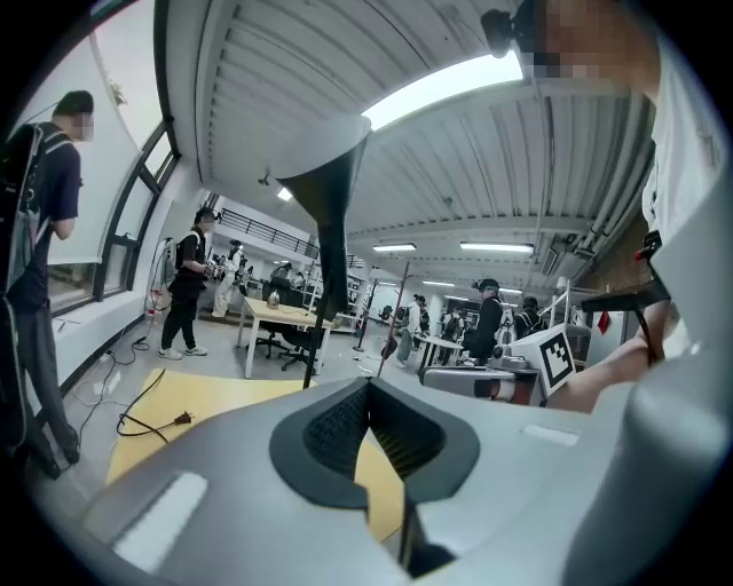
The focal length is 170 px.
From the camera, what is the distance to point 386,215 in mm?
3215

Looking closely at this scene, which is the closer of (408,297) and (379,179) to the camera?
(379,179)

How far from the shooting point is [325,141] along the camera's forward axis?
0.520ft

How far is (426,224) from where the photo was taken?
9.950ft

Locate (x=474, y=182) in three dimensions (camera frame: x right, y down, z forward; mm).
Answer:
(1364, -1391, 1721)

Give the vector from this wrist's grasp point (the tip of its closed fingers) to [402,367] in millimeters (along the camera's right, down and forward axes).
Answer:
(746, 1459, 3189)

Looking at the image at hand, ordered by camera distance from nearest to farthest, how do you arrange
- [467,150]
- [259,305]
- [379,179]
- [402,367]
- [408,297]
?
[467,150], [259,305], [379,179], [402,367], [408,297]

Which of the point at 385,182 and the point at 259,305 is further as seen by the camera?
the point at 385,182

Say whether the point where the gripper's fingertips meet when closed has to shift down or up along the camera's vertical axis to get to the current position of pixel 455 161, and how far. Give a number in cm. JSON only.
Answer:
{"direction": "up", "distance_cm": 153.6}

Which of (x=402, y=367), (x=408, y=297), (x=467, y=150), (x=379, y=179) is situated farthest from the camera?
(x=408, y=297)

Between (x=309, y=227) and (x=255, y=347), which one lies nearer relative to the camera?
(x=255, y=347)

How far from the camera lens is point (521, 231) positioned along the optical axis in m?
1.957

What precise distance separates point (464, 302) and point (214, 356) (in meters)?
5.763

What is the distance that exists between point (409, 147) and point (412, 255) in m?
3.581

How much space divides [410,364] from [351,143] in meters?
4.013

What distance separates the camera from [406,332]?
11.305ft

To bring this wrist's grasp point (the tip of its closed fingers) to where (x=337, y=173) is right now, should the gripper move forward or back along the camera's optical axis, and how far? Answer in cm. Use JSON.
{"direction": "forward", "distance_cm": 5.5}

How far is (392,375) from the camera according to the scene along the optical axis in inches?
110.90

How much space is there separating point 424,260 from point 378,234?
1801mm

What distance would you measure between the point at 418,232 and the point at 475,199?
49.64 inches

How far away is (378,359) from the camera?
3517mm

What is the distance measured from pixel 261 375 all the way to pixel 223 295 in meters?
2.097

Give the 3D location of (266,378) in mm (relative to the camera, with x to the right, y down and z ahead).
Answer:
(-1105, 947, 1659)

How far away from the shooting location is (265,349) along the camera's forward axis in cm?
237.0

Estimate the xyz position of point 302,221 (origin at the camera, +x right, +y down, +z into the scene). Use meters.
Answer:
(-1.617, -1.877, 4.138)

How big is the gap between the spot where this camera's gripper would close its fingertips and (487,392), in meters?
0.143

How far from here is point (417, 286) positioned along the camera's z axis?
5299 millimetres
